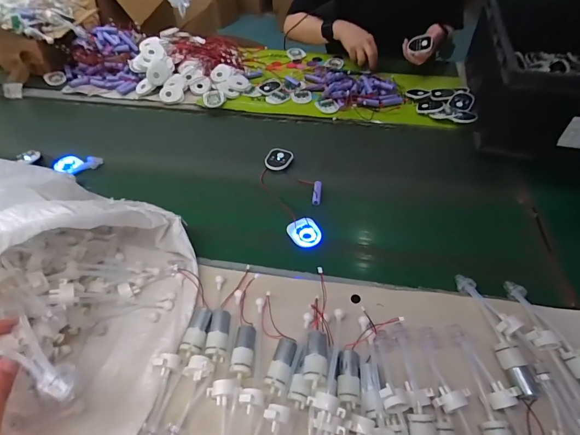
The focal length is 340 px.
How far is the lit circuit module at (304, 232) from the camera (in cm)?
55.2
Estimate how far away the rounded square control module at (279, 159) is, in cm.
67.7
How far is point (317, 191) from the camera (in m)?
0.598
